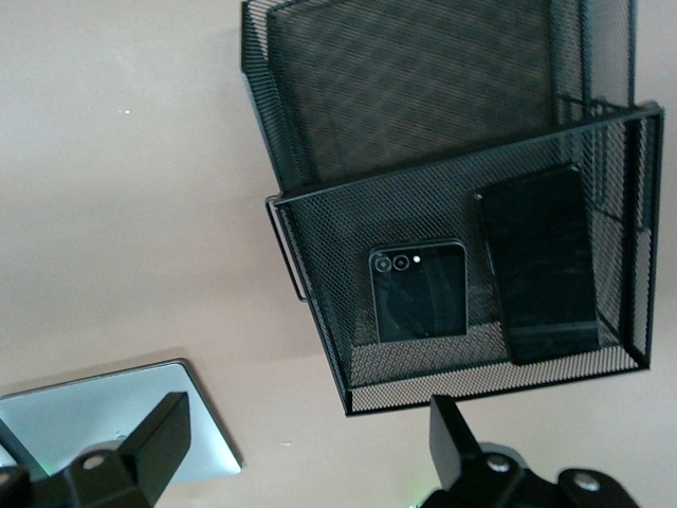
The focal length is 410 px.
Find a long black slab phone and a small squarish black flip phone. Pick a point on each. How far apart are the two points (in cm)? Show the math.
Long black slab phone: at (541, 265), depth ~ 30.0 cm
Small squarish black flip phone: at (420, 291), depth ~ 31.3 cm
Difference across the image ~ 8.9 cm
Depth difference = 31.3 - 30.0 = 1.3 cm
Distance = sqrt(difference across the image**2 + depth difference**2) = sqrt(8.9**2 + 1.3**2) = 9.0 cm
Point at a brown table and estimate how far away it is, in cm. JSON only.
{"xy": [138, 212], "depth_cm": 45.1}
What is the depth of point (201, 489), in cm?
63.8
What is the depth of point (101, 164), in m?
0.431
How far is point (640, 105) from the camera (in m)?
0.253
